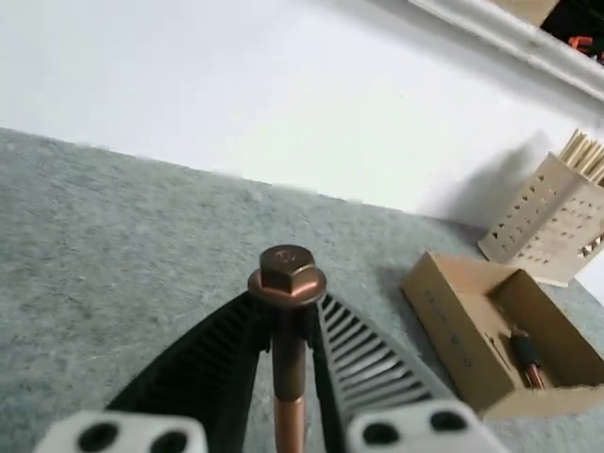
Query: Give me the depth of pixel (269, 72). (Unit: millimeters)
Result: 430
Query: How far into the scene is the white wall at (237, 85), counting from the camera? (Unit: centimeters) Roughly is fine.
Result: 43
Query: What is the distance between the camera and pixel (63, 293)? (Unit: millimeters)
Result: 284
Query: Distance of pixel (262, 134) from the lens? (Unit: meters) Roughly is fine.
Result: 0.47
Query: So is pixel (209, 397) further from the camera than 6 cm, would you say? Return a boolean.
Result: true
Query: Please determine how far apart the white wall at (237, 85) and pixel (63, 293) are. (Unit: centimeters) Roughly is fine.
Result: 25
